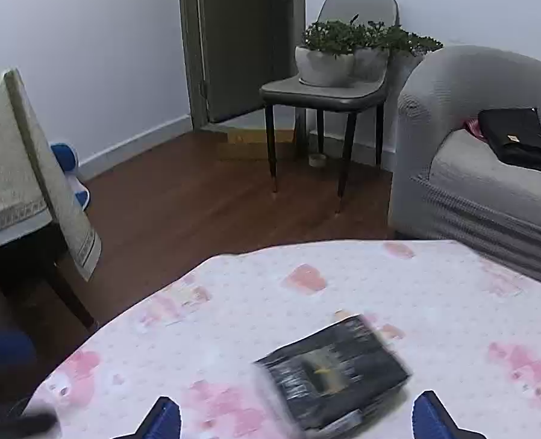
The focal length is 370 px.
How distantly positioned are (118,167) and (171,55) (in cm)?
74.9

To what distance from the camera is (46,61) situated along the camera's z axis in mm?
1475

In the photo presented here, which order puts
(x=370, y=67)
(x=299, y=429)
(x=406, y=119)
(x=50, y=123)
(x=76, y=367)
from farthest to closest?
(x=50, y=123) → (x=370, y=67) → (x=406, y=119) → (x=76, y=367) → (x=299, y=429)

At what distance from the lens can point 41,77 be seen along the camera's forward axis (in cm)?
148.9

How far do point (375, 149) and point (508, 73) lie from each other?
72.1 centimetres

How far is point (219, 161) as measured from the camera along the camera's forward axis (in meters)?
1.84

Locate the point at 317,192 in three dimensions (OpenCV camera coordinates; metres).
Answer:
(0.186, -0.111, 1.487)

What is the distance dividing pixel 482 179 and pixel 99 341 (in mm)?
891

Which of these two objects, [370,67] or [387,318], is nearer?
[387,318]

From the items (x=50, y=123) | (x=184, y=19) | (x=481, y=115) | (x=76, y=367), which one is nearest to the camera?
(x=76, y=367)

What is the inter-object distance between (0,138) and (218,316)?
51.7 cm

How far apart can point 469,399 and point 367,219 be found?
114.8 cm

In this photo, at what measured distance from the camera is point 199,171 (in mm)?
1744

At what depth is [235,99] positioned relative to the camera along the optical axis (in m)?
2.51

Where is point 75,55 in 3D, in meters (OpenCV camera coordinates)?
(-0.994, -0.897, 1.594)

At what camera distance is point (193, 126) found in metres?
2.36

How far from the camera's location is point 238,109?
2561 millimetres

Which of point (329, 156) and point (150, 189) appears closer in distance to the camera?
point (150, 189)

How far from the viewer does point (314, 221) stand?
51.30 inches

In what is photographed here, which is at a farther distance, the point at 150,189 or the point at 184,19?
the point at 184,19

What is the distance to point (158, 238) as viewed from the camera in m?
1.29

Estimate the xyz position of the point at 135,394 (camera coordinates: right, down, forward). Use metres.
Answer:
(-0.085, 0.103, 0.197)

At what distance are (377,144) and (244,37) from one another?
1.40 metres
